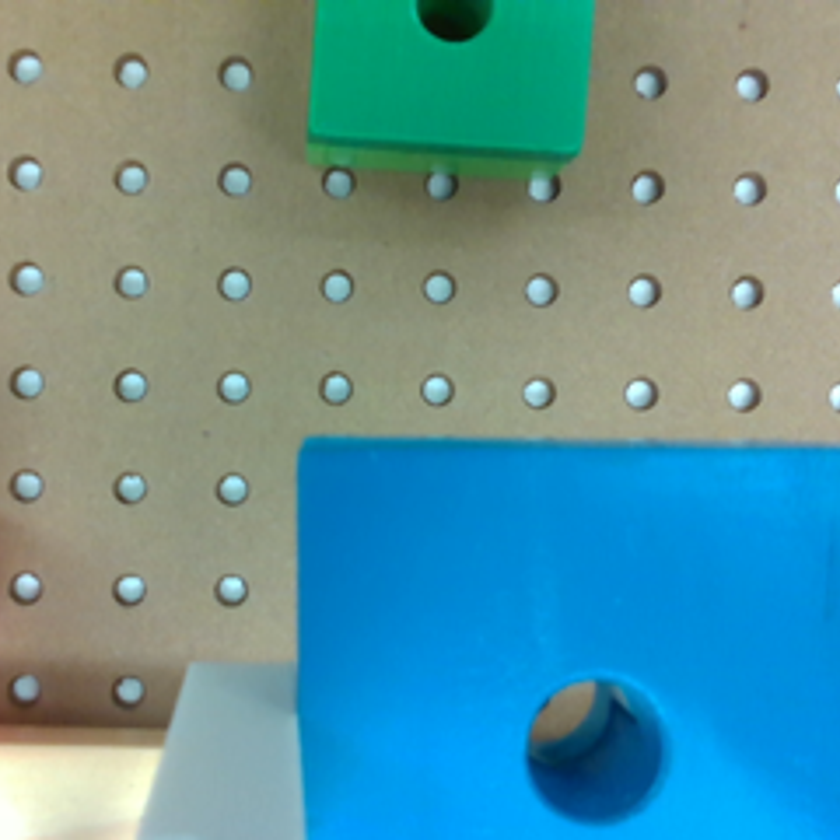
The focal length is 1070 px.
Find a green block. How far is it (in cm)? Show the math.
Location: (425, 85)
Opposite edges: (313, 89), (586, 89)
Span in the image = 586 - 313 = 273 px
Actual span ≈ 5.9 cm
Distance = focal length × actual span / span in the image = 1070 × 5.9 / 273 = 23.1 cm
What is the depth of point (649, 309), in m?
0.267
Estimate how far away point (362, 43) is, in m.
0.232
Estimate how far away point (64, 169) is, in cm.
26.2
